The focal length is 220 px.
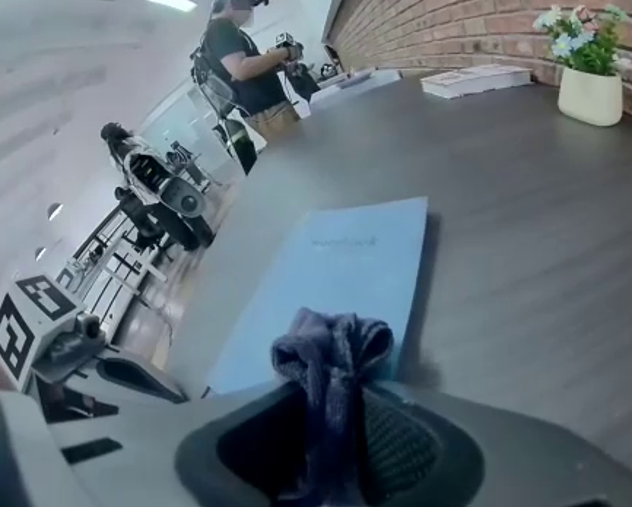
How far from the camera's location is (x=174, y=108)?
3716 millimetres

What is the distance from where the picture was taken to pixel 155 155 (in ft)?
5.52

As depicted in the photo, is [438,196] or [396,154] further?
[396,154]

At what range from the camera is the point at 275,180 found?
1.513ft

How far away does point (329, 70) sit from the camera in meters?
3.15

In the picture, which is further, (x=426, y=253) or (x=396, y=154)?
(x=396, y=154)

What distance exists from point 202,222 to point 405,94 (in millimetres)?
2383

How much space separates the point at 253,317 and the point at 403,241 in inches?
5.93

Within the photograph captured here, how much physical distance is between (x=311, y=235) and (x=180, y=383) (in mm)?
218

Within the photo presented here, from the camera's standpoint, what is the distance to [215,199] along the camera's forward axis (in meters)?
3.74

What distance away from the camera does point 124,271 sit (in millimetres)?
2675

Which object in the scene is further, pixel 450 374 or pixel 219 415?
pixel 450 374

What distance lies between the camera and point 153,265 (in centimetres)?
284.1

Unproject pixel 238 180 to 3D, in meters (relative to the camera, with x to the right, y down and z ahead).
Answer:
(-1.409, -1.337, 3.864)

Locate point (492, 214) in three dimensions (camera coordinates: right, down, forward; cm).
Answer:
(15.1, -3.7, 15.7)

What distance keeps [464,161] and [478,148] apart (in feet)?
0.13

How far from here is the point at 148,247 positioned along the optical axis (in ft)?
8.91
